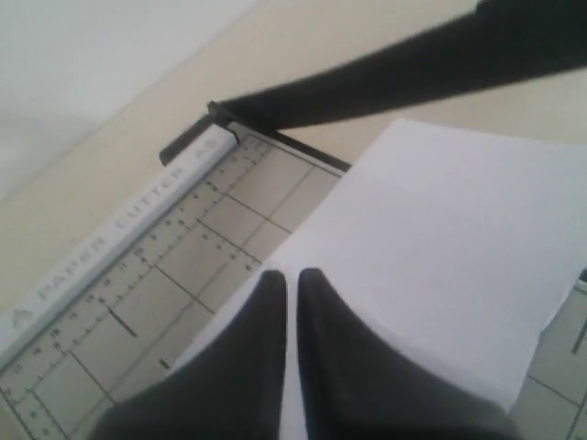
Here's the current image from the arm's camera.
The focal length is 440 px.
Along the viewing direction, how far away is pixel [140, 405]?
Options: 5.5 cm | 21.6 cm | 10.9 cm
5.5 cm
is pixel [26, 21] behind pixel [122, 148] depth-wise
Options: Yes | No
No
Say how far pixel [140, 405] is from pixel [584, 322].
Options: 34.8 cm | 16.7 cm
16.7 cm
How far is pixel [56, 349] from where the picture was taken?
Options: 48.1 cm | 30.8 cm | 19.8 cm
19.8 cm
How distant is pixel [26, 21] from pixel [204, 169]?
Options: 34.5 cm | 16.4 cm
16.4 cm
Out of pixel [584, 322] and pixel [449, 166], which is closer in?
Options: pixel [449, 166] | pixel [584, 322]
pixel [584, 322]
